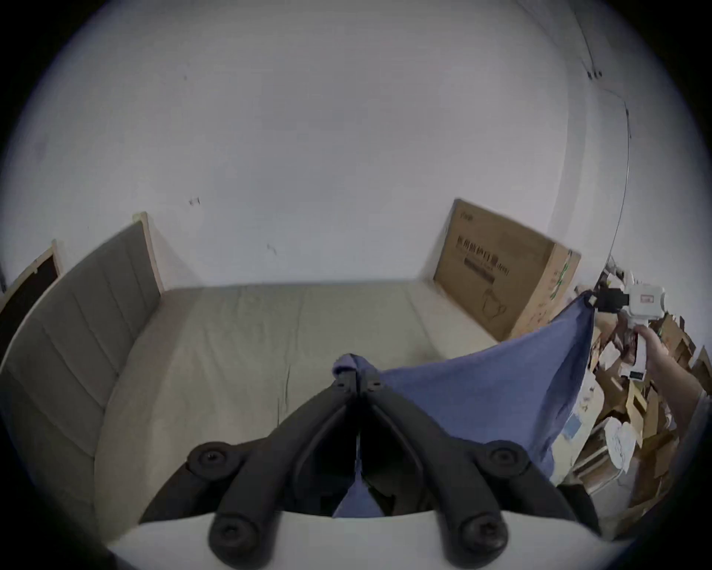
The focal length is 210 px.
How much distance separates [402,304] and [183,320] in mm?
936

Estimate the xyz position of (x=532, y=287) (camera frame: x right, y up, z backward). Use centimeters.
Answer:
(69.2, -0.4, -64.3)

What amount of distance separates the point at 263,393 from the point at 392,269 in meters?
0.870

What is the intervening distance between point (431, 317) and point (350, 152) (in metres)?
0.782

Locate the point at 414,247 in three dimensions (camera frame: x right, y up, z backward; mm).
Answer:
(311, 207, -1099)

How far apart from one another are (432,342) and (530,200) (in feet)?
4.624

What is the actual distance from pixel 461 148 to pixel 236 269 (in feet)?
4.124

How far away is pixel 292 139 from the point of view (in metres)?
0.660

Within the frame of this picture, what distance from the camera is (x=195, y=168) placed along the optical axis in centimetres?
58.2

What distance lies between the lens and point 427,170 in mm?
883

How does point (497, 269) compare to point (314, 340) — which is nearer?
point (314, 340)

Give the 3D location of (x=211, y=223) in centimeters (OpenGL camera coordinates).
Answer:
(-60.2, 26.1, -72.0)

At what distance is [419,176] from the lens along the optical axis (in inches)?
35.04

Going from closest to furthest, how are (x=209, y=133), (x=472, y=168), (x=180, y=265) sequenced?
(x=209, y=133), (x=180, y=265), (x=472, y=168)

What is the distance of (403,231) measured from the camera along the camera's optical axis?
1.028m

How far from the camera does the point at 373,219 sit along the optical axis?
94.5 cm

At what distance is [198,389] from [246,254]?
59.5 centimetres

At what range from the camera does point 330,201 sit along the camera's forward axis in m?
0.844

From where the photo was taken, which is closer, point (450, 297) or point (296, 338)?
point (296, 338)

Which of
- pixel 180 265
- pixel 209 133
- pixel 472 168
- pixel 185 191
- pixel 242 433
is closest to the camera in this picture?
pixel 242 433

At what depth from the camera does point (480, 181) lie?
3.242ft

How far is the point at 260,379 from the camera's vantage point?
0.512m
